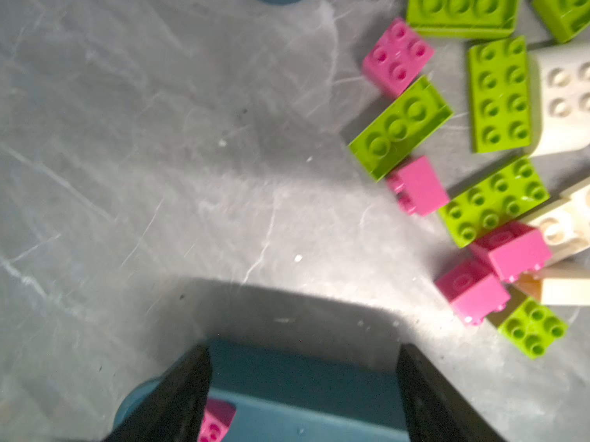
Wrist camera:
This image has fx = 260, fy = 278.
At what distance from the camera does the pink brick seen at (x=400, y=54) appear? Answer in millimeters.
164mm

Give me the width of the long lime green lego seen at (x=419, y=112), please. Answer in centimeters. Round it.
3cm

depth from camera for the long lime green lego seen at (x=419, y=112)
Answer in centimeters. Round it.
17cm

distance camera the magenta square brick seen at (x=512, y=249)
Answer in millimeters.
159mm

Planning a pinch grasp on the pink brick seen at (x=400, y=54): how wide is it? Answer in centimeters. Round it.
3cm

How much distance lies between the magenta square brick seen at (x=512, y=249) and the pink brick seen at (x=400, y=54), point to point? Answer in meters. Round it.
0.13m

